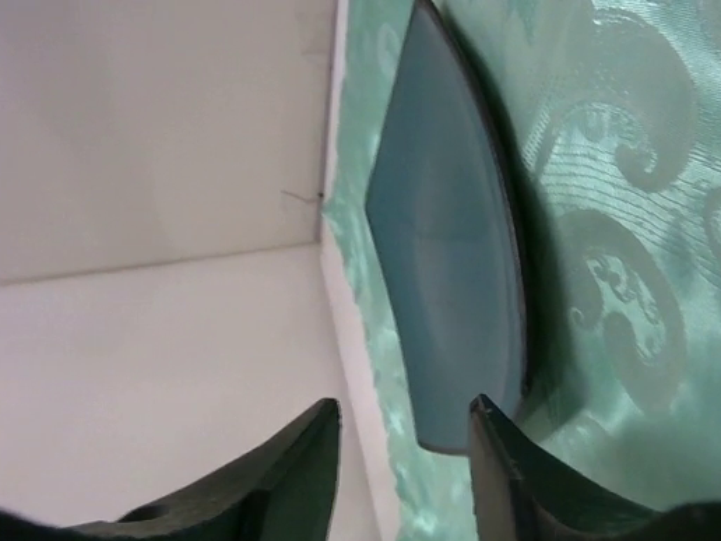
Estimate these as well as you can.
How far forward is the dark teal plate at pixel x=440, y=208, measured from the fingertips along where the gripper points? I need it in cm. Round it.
12

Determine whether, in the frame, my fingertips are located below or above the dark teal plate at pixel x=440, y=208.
below

